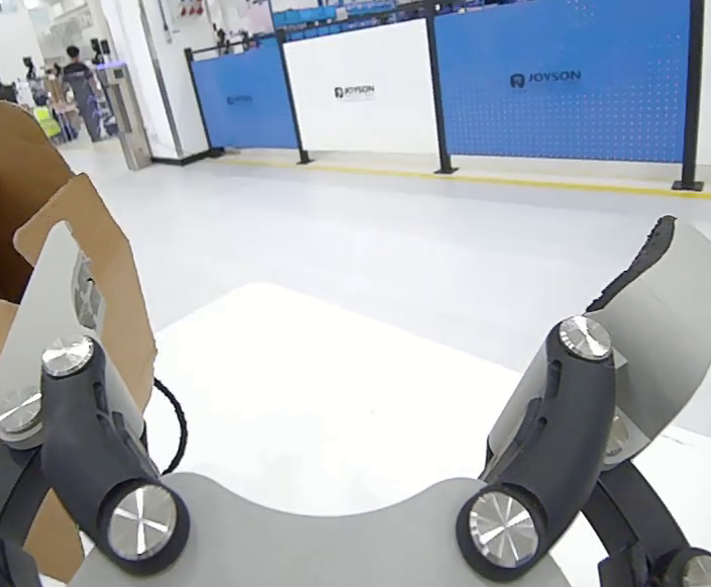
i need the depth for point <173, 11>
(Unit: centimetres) 362.3 centimetres.
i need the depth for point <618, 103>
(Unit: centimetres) 252.0 centimetres.
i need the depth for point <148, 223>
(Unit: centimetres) 314.9 centimetres.
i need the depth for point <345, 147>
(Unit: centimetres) 354.6 centimetres.
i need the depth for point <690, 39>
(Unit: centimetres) 219.1 centimetres.
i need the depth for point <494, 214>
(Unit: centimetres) 256.1 centimetres.
